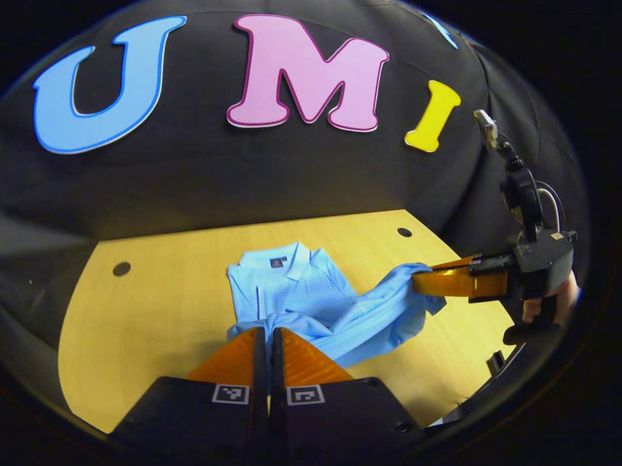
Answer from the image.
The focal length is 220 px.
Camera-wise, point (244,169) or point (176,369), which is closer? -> point (176,369)
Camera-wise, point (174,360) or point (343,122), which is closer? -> point (174,360)
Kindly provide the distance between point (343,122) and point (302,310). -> 0.438 meters
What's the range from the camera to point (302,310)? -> 0.369 meters
